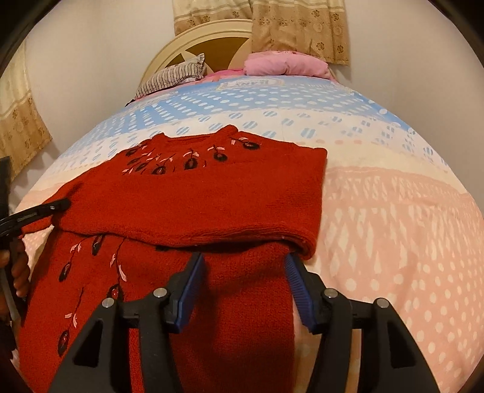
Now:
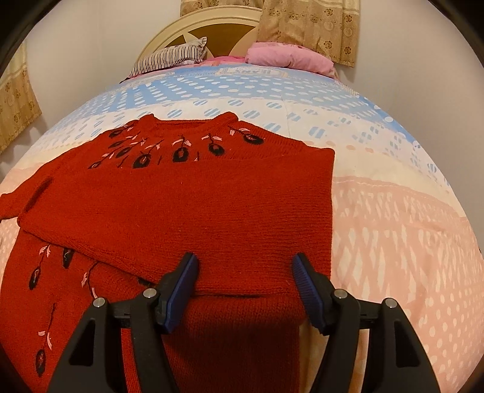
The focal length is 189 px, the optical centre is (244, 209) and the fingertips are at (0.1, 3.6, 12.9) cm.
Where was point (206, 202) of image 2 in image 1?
[213, 197]
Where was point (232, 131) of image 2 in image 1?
[233, 141]
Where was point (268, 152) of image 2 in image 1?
[264, 155]
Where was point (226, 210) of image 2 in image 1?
[229, 201]
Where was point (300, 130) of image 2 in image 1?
[292, 133]
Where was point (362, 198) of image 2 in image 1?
[349, 183]
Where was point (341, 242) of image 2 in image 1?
[327, 219]
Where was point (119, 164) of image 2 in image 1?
[139, 176]
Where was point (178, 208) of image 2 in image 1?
[192, 203]
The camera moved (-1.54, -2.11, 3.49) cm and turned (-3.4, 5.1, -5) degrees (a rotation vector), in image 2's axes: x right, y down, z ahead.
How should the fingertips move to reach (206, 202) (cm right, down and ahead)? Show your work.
Match in image 1: (213, 197)
Lens distortion: small
Without the rotation = (213, 197) rotated by (3.4, -5.1, 5) degrees = (197, 182)
Parallax in y = 182 - 202 = -20 px
Pixels from centre = 182 - 209 = -27 px
Depth = (focal length · move down - pixels from centre · move ahead) / parallax = (189 · (-2.11) - (-27) · 3.49) / (-20) = (-398.79 - (-94.23)) / (-20) = -304.56 / (-20) = 15.2 cm
Right of the camera = (x - centre x) · depth / focal length = (206 - 244) · 15.2 / 189 = -3.1 cm
Down from the camera = (y - centre y) · depth / focal length = (202 - 209) · 15.2 / 189 = -0.6 cm
From the fingertips = (right, down, depth) - fingertips = (-3.1, -0.6, 15.2) - (0.1, 3.6, 12.9) = (-3.2, -4.2, 2.3) cm
Would closing now pinch that exact spot? no
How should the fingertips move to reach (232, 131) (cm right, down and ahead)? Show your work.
Match in image 1: (233, 141)
Lens distortion: too large to triangulate
Depth ≈ 23.8 cm
Right of the camera ≈ -1.6 cm
Down from the camera ≈ -10.5 cm
From the fingertips = (right, down, depth) - fingertips = (-1.6, -10.5, 23.8) - (0.1, 3.6, 12.9) = (-1.7, -14.1, 10.9) cm
Would closing now pinch that exact spot? no
